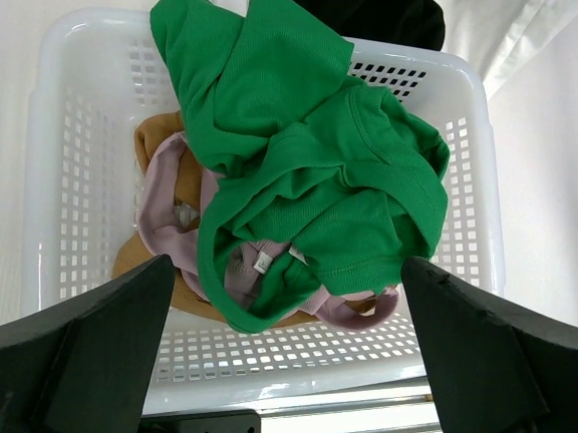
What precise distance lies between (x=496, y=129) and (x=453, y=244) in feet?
0.704

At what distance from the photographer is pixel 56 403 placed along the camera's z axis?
0.247ft

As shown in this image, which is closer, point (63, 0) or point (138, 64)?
point (138, 64)

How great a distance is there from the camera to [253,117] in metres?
0.274

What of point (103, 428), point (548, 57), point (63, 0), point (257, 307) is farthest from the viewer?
point (548, 57)

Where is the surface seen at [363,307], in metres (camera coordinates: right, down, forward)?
(0.067, 0.081, 0.349)

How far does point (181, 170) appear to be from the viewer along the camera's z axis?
324mm

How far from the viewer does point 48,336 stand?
73mm

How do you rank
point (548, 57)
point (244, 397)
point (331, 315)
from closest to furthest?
point (244, 397) < point (331, 315) < point (548, 57)

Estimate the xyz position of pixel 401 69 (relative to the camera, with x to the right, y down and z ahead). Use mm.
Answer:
(98, -127, 333)

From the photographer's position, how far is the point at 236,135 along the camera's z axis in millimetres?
269

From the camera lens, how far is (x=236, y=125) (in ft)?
0.893

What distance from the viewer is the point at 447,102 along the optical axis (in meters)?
0.347

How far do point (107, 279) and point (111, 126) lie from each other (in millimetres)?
131

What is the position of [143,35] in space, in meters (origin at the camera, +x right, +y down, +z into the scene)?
(-0.101, -0.127, 0.272)

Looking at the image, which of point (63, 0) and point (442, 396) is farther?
point (63, 0)

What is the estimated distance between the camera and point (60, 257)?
0.255 m

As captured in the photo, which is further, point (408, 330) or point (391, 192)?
point (408, 330)

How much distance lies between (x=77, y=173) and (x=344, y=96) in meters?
0.202

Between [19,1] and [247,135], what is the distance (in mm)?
259

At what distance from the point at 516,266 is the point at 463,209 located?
0.191 metres

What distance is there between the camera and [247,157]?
279 mm

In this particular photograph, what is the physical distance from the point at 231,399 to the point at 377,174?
18.6 cm
